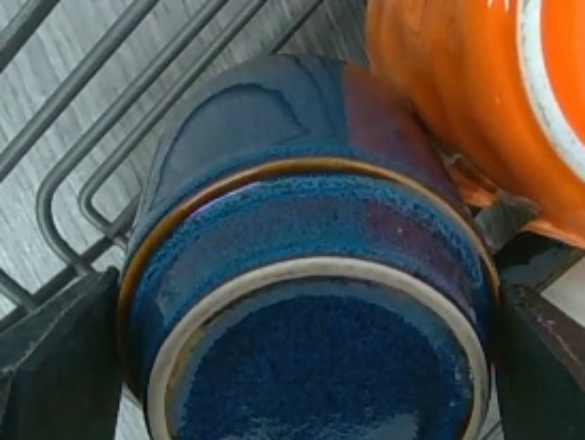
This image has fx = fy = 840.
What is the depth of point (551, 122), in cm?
13.7
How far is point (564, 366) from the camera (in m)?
0.101
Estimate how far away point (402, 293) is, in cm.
11.6
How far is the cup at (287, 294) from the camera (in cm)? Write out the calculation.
Physical size ≈ 5.8 cm
Endpoints: (119, 281), (494, 310)
Size in the image = √((494 - 119)² + (310 - 281)²) = 376 px
Depth = focal length × physical size / size in the image = 840 × 5.8 / 376 = 13.0 cm
